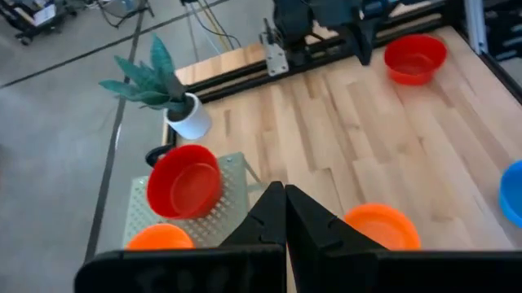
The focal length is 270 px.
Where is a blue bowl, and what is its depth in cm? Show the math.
Pixel: (508, 190)
Endpoints: (510, 166), (510, 220)
Span in the image = 220 - 166 = 54 px
Real span: about 8.2 cm
Depth = focal length * real span / span in the image = 270 * 8.2 / 54 = 41.0 cm
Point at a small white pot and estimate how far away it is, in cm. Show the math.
Pixel: (191, 127)
Endpoints: (176, 130), (202, 107)
Span in the image = sqrt((202 - 176)^2 + (130 - 107)^2) = 35 px
Real span: about 8.7 cm
Depth = focal length * real span / span in the image = 270 * 8.7 / 35 = 67.1 cm
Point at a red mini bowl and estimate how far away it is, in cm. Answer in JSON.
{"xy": [416, 53], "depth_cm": 60.7}
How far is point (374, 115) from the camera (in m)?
0.567
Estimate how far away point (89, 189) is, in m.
2.019
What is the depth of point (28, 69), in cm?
351.0
